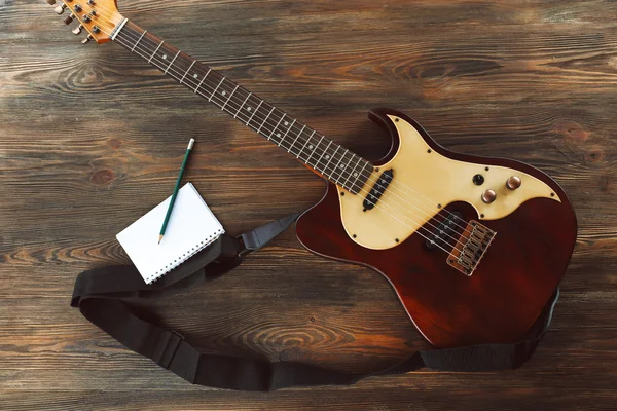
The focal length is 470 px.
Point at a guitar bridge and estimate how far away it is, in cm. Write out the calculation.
Location: (471, 248)
Edges: (458, 269), (483, 226)
Size in pixels = √((483 - 458)² + (269 - 226)²) = 50 px
Actual size ≈ 7.2 cm
Depth = focal length · actual size / size in pixels = 470 · 7.2 / 50 = 67.7 cm
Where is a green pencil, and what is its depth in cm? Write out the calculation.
Location: (176, 189)
Edges: (158, 243), (192, 139)
Size in pixels = √((192 - 158)² + (243 - 139)²) = 109 px
Actual size ≈ 17.9 cm
Depth = focal length · actual size / size in pixels = 470 · 17.9 / 109 = 77.2 cm
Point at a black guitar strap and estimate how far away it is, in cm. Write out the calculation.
Location: (248, 371)
Edges: (71, 301), (528, 359)
Size in pixels = √((528 - 71)² + (359 - 301)²) = 461 px
Actual size ≈ 74.7 cm
Depth = focal length · actual size / size in pixels = 470 · 74.7 / 461 = 76.2 cm
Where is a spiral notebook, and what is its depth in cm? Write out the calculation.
Location: (176, 236)
Edges: (131, 260), (209, 209)
Size in pixels = √((209 - 131)² + (260 - 209)²) = 93 px
Actual size ≈ 15.5 cm
Depth = focal length · actual size / size in pixels = 470 · 15.5 / 93 = 78.3 cm
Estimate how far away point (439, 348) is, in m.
0.683
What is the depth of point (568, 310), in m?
0.753
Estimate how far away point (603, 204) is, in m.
0.759
